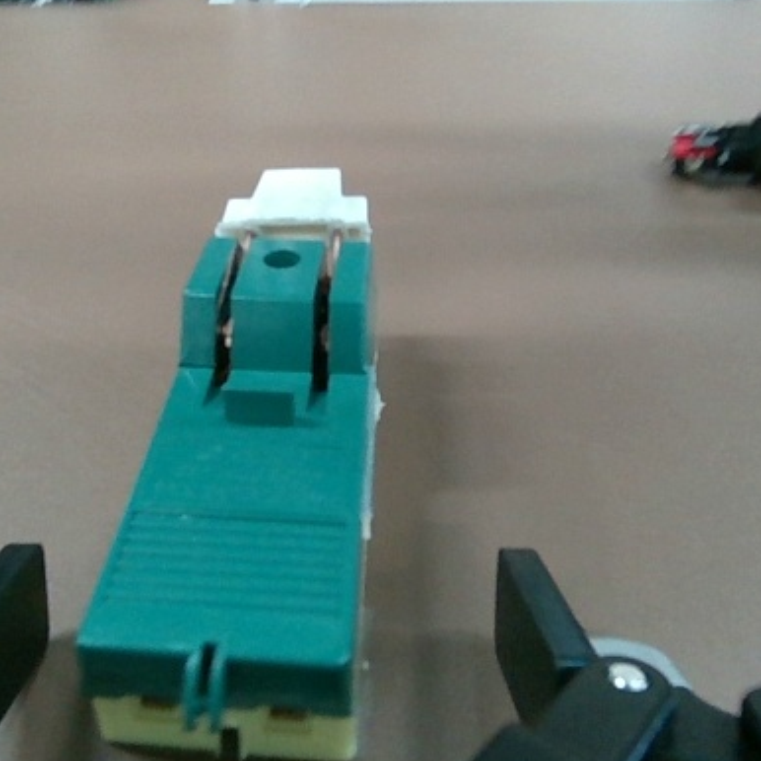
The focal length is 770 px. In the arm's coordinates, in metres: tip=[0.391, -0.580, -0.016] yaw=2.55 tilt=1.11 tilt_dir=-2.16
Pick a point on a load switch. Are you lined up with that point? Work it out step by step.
Load switch: pixel (263, 513)
Where the gripper would land if lowered vertically: (271, 591)
Error right in the picture ≈ 0.001 m
Error up in the picture ≈ -0.014 m (as if seen from straight overhead; perspective puts the point's pixel above the landing spot)
Picture right, in the arm's axes = (cos(yaw), sin(yaw)) = (cos(2.55), sin(2.55)) = (-0.830, 0.558)
Picture up, in the arm's axes = (-sin(yaw), cos(yaw)) = (-0.558, -0.830)
Move = error right × picture right + error up × picture up = 0.001 × (-0.830, 0.558) + (-0.014) × (-0.558, -0.830) = (0.007, 0.012) m
New position = tip + move = (0.391, -0.580) + (0.007, 0.012) = (0.398, -0.568) m
Distance to move = √(0.007² + 0.012²) = 0.014 m
Lined up (within 0.02 m)? 0.014 < 0.02, so yes
